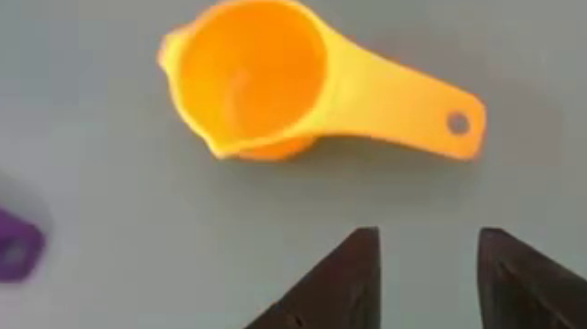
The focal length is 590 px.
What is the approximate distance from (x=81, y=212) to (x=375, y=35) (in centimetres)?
16.6

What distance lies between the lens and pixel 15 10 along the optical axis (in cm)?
34.4

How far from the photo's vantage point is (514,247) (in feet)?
0.30

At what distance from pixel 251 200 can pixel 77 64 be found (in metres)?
0.12

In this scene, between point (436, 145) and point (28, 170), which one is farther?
point (28, 170)

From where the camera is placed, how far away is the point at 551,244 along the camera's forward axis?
243 mm

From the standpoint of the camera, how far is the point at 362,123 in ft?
0.78

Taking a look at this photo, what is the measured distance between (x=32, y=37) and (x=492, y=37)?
0.24 metres

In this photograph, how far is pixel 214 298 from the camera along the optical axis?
272mm

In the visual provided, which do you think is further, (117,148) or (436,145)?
(117,148)

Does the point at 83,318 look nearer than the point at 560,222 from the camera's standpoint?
No

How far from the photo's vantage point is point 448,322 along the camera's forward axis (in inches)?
9.65

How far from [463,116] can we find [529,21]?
71 mm

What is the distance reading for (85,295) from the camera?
0.938 ft

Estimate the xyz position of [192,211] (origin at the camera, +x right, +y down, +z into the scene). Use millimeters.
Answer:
(-45, 22, 286)

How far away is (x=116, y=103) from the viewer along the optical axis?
1.023ft

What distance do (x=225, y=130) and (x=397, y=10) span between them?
0.10m

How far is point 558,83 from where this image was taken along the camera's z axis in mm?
262

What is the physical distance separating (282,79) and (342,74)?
2.18 inches

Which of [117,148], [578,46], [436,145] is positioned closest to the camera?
[436,145]

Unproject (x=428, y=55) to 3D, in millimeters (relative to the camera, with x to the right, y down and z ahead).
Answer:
(66, -53, 281)

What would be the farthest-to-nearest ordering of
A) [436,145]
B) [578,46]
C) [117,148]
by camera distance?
[117,148] > [578,46] > [436,145]

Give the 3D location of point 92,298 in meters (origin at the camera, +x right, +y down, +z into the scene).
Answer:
(-0.090, 0.061, 0.285)
